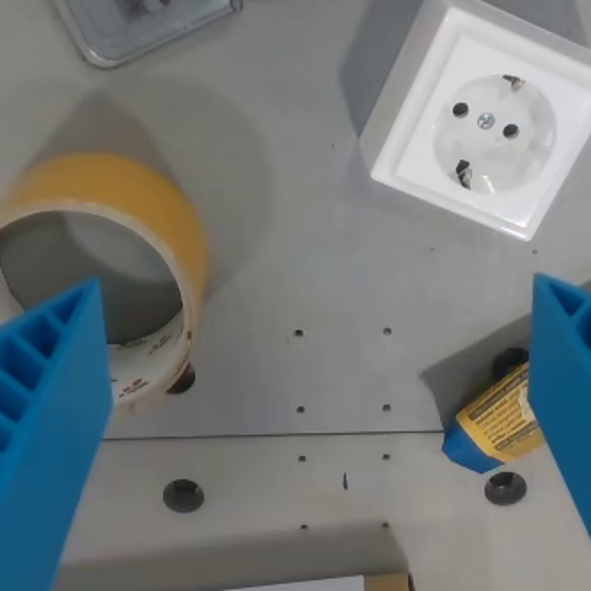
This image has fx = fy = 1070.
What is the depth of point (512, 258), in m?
0.42
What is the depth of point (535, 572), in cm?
49.0
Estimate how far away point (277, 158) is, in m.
0.40
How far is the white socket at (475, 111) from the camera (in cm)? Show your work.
True size ≈ 6.9 cm
Endpoints: (391, 73), (575, 157)
Size in pixels = √((575 - 391)² + (157 - 73)²) = 202 px
Distance from the camera = focal length × true size / size in pixels = 1070 × 6.9 / 202 = 36.5 cm
